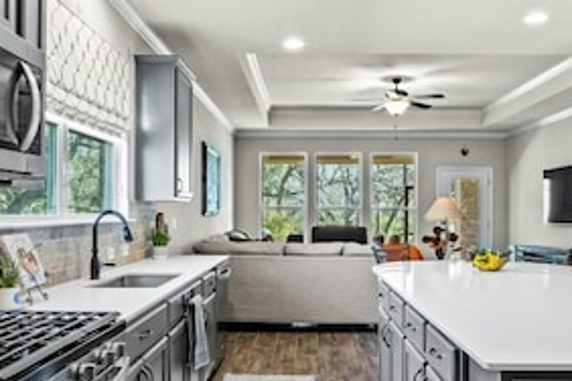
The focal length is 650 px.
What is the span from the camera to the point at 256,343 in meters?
5.89

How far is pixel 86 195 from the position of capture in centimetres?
388

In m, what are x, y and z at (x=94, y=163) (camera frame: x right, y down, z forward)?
(-1.17, -0.17, 4.03)

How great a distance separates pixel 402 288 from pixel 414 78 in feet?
17.2

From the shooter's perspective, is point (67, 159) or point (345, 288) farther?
point (345, 288)

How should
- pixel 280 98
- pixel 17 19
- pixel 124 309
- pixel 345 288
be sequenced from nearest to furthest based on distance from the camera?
pixel 17 19 → pixel 124 309 → pixel 345 288 → pixel 280 98

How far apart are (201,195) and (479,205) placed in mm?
5548

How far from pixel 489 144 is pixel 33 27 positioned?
986 centimetres

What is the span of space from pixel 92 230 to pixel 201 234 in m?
4.07

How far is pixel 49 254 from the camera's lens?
3.14 m

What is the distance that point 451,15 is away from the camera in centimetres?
451

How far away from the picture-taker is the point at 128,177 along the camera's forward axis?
446 centimetres

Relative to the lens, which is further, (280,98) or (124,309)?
(280,98)

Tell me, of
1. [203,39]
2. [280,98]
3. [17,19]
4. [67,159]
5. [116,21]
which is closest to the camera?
[17,19]

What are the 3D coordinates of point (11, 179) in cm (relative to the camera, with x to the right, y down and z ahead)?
(-85, -3, 204)

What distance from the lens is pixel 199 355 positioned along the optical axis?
3.61 metres

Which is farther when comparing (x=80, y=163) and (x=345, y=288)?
(x=345, y=288)

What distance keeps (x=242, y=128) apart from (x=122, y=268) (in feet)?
22.5

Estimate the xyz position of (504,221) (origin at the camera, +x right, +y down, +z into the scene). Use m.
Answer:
(3.72, 0.54, 11.03)

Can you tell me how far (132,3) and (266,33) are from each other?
113 cm

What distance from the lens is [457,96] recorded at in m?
9.09

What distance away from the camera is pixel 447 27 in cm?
480

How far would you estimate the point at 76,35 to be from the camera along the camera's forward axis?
336 centimetres
